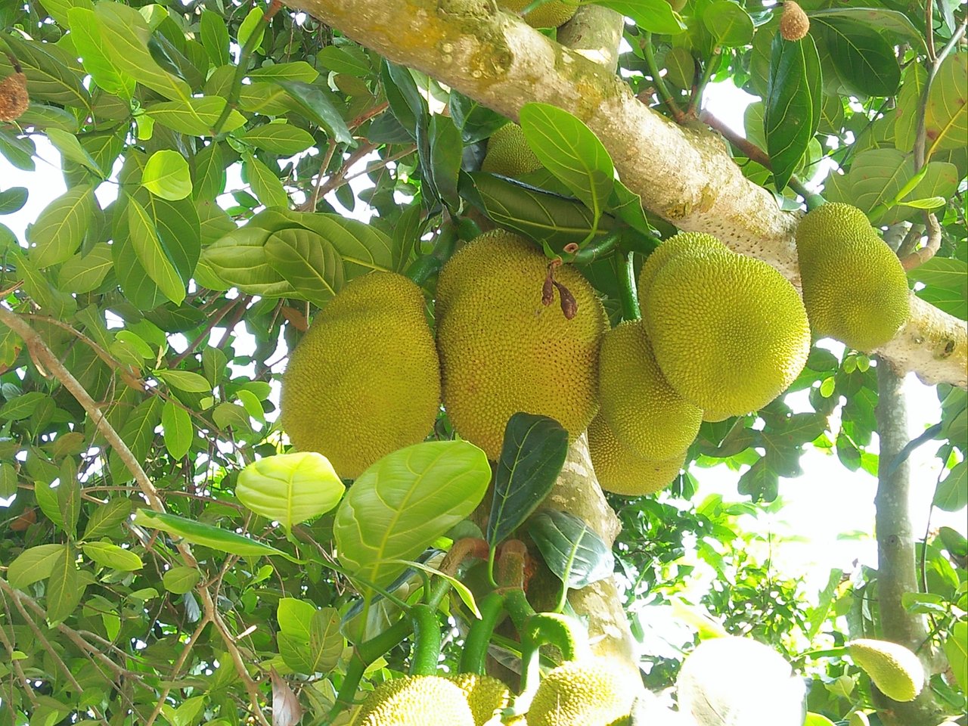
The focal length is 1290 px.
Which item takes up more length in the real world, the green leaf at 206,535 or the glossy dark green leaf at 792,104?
the glossy dark green leaf
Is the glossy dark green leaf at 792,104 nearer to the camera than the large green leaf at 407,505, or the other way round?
the large green leaf
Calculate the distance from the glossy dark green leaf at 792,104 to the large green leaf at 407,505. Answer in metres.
about 0.85 m
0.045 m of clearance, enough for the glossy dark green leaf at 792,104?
no
